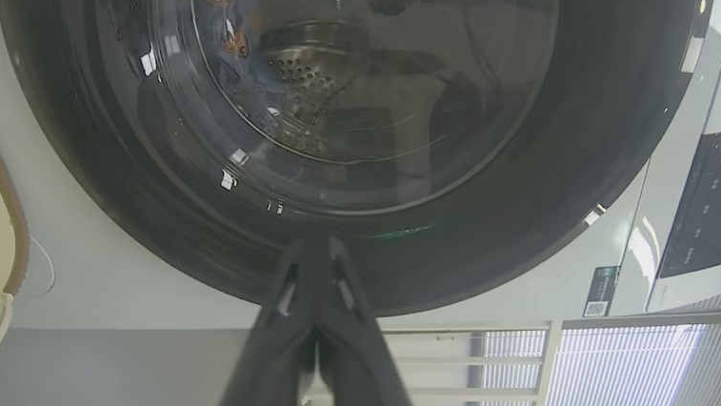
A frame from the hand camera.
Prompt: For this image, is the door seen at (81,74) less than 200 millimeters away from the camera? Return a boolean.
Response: false

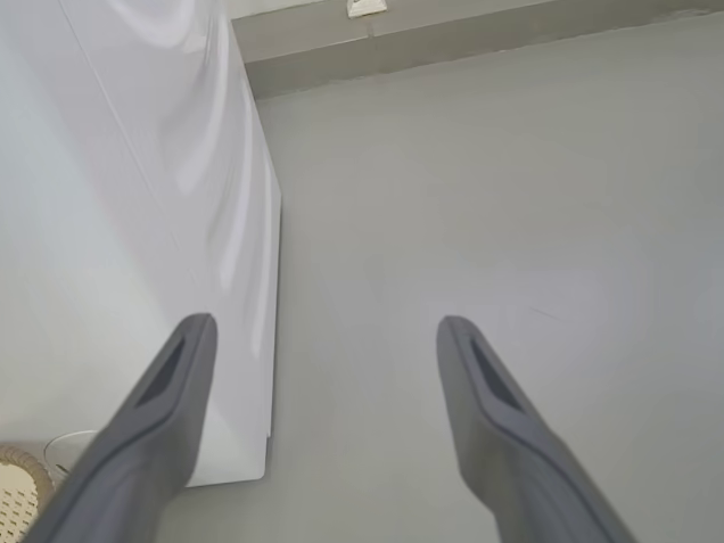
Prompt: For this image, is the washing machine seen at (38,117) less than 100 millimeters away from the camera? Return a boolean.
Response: false

